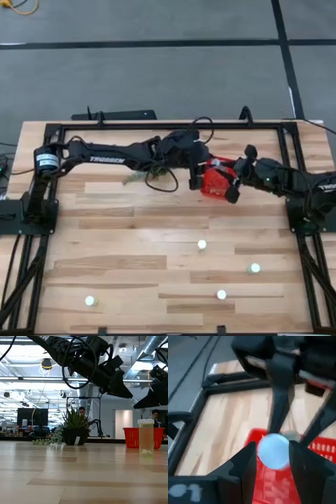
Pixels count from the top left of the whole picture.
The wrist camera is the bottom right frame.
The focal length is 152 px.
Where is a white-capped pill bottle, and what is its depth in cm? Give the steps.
Pixel: (273, 451)
Endpoints: (268, 467), (281, 434)
Apparent span = sqrt((281 - 268)^2 + (467 - 434)^2) = 35 px
Real span ≈ 2.4 cm
Depth = focal length * real span / apparent span = 152 * 2.4 / 35 = 10.4 cm
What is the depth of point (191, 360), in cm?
264.5
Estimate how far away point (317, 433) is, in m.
0.117
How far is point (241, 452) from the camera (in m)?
0.085
